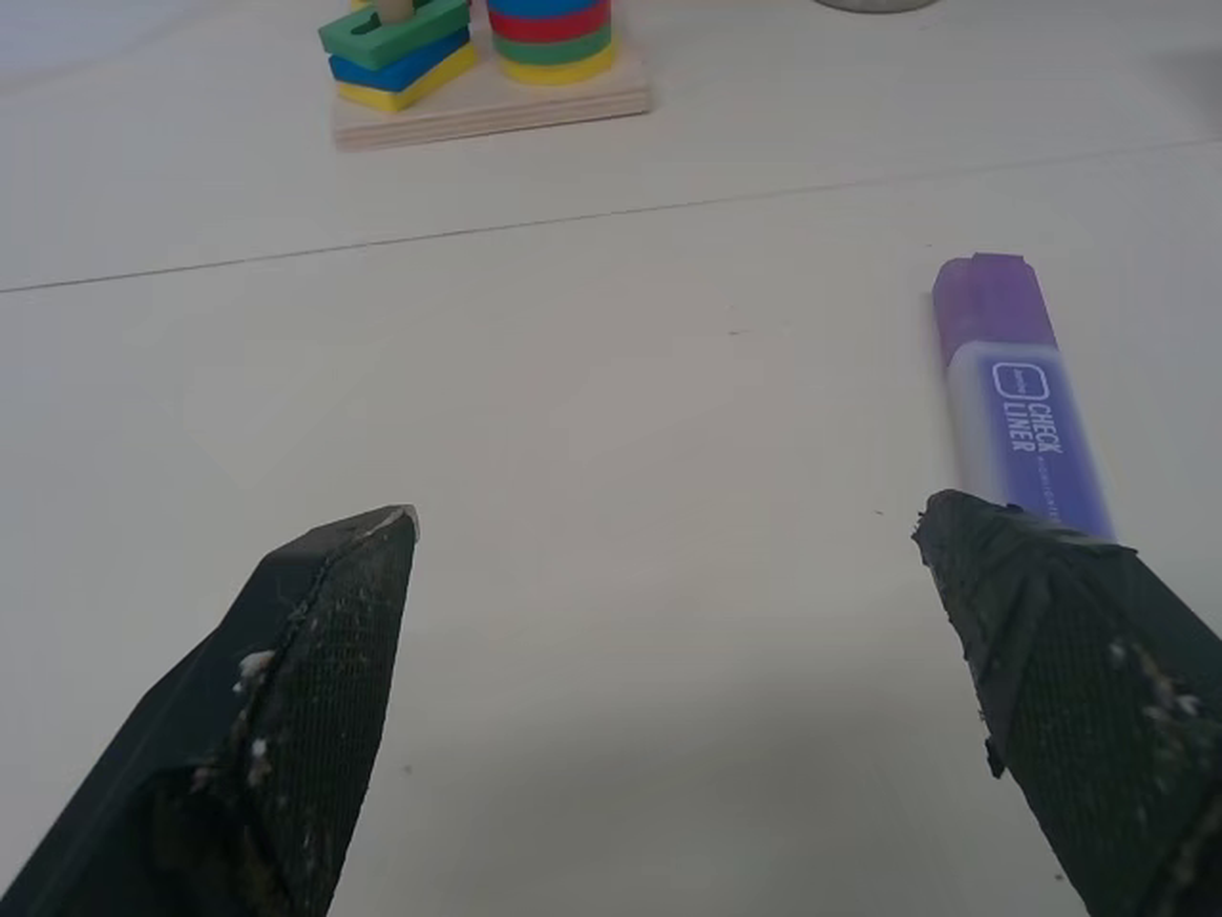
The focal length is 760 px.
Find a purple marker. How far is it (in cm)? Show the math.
Pixel: (1024, 453)
Opposite edges: (956, 422), (1069, 389)
Apparent size = sqrt((1069 - 956)^2 + (422 - 389)^2) = 118 px
Actual size ≈ 2.8 cm
Depth = focal length * actual size / apparent size = 760 * 2.8 / 118 = 18.0 cm
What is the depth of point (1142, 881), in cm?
6.3
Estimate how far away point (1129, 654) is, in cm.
6.4
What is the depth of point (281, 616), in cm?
6.9
